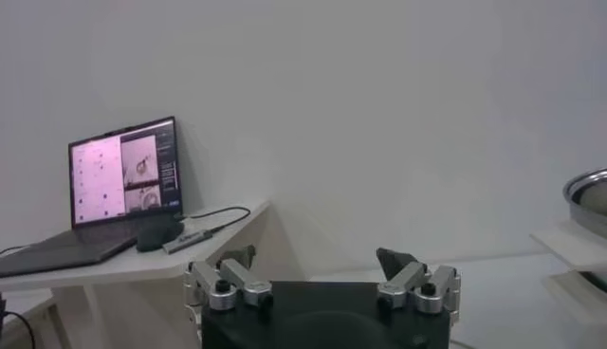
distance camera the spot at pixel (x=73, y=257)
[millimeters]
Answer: About 586 millimeters
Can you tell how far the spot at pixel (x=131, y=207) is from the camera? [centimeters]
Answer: About 85.2 centimeters
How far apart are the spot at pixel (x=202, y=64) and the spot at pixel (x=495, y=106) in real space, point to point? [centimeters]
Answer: About 69.9 centimeters
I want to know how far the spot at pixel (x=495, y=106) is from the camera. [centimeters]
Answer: About 63.0 centimeters
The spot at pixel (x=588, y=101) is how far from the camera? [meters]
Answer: About 0.584 meters
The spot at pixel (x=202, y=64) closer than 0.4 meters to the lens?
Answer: No
